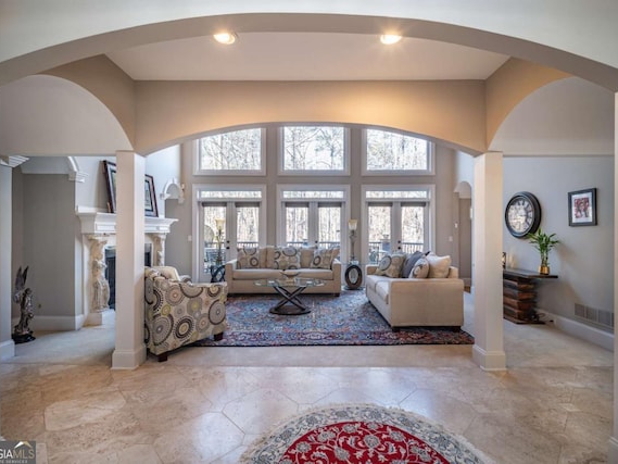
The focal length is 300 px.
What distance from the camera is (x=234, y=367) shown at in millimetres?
2764

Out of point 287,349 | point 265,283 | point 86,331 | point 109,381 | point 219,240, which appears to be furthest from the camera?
point 219,240

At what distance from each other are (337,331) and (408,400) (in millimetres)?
1510

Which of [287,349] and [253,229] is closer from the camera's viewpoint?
[287,349]

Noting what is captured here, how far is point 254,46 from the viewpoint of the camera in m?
2.24

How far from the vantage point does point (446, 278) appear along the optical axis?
387cm

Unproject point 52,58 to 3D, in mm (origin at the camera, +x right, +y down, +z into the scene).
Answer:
(-1260, -855, 1511)

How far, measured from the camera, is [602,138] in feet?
8.73

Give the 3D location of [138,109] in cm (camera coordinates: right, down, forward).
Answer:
(-155, -112, 279)

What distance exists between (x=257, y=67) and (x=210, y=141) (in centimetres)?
509

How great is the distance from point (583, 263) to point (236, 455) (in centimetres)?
421

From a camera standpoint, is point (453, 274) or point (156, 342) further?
point (453, 274)

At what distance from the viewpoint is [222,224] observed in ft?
22.7

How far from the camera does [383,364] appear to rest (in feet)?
9.24

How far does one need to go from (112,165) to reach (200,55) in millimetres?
3068

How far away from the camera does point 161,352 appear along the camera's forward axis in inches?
113

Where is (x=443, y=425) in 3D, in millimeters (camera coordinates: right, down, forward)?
(868, 1243, 1933)

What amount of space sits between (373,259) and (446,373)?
15.2ft

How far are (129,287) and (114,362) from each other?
2.27ft

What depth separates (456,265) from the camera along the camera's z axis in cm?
702

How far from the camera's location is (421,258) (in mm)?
4367

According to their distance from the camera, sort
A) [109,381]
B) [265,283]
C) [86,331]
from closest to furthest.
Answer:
[109,381] → [86,331] → [265,283]

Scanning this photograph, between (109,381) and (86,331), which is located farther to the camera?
(86,331)
